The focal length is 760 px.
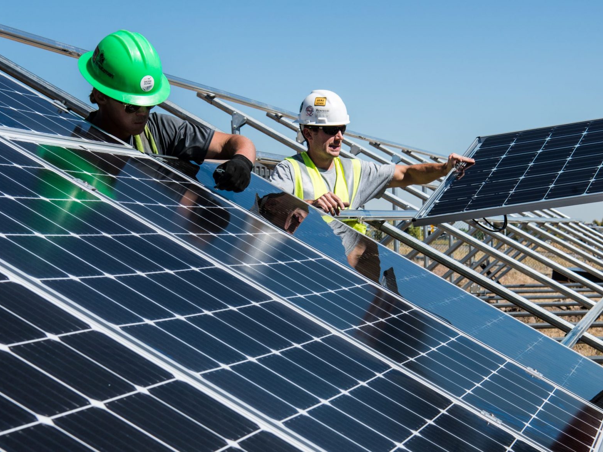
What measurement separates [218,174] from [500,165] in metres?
2.87

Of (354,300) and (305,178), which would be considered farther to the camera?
(305,178)

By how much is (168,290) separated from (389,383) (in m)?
0.90

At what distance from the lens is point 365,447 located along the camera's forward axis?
90.8 inches

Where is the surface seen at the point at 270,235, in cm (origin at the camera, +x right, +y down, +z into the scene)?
(-17, 5, 423)

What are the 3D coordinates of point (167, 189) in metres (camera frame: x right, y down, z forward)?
(-0.74, -0.20, 4.26)

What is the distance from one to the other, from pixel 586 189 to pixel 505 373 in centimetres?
231

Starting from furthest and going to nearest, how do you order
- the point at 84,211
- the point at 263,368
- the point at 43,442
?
the point at 84,211 → the point at 263,368 → the point at 43,442

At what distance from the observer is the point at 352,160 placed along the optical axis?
19.8ft

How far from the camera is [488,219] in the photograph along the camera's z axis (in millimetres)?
8191

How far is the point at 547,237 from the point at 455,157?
30.2 feet

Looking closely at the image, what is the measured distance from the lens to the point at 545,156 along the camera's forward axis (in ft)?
21.6

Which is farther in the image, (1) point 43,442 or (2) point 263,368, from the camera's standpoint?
(2) point 263,368

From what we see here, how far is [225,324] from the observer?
273 cm

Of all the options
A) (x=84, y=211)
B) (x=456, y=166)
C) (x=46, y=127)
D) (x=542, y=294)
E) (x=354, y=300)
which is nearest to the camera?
(x=84, y=211)

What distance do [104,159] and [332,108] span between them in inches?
76.9

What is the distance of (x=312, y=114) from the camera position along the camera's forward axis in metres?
5.71

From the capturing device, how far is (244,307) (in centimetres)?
295

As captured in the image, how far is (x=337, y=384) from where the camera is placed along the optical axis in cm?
267

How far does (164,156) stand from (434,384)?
9.22 feet

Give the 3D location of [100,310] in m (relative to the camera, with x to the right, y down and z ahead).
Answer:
(-0.61, 0.26, 2.37)

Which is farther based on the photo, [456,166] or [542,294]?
[542,294]

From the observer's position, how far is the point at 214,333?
2.62m
